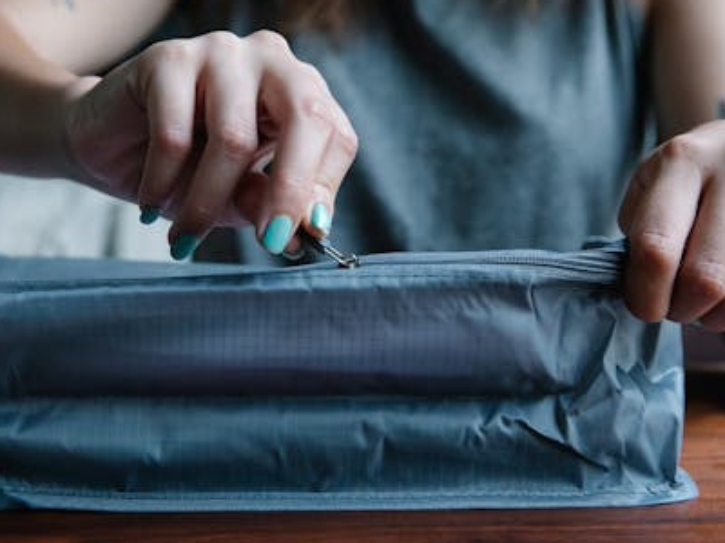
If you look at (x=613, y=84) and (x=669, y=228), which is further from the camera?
(x=613, y=84)

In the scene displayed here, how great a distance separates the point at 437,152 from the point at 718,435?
458 mm

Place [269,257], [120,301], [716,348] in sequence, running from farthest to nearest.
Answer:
[716,348]
[269,257]
[120,301]

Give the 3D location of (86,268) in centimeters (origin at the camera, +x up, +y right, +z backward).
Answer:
(0, -14, -57)

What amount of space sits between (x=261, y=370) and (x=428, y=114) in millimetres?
575

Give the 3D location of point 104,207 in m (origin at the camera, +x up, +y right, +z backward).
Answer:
(0.08, -0.33, -1.42)

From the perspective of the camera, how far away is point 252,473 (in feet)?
1.25

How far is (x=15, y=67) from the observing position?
2.03 ft

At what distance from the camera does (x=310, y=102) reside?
40 centimetres

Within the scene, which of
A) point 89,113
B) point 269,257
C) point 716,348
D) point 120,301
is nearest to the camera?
point 120,301

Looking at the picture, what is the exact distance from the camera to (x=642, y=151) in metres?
1.01

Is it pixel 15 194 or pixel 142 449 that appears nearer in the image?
pixel 142 449

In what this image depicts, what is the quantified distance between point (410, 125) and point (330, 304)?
563 millimetres

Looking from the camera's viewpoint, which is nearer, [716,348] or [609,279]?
[609,279]

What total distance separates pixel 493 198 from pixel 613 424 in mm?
525

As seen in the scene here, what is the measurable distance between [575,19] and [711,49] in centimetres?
13

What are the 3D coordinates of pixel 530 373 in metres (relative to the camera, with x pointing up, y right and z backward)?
(-0.03, 0.06, -0.38)

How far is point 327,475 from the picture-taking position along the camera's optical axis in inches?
15.1

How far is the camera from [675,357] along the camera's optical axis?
420 millimetres

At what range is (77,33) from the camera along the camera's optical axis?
827 millimetres

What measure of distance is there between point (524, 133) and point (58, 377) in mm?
593

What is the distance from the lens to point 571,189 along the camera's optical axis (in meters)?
0.92

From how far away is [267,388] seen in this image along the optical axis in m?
0.38
